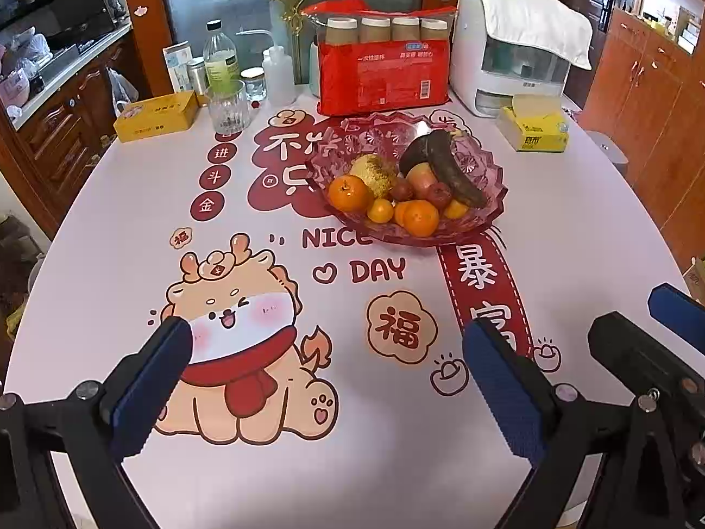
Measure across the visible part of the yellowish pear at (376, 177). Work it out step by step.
Actual span ≈ 6.2 cm
Edges: (356, 158), (390, 190)
Span in pixels = √((390 − 356)² + (190 − 158)²) = 47 px
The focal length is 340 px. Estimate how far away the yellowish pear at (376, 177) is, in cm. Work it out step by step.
Depth = focal length × actual span ÷ span in pixels = 340 × 6.2 ÷ 47 = 44.9 cm
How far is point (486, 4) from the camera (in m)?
0.445
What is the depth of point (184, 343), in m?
0.102
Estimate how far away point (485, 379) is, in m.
0.086
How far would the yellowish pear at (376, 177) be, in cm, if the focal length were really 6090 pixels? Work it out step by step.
Depth = focal length × actual span ÷ span in pixels = 6090 × 6.2 ÷ 47 = 803.4 cm
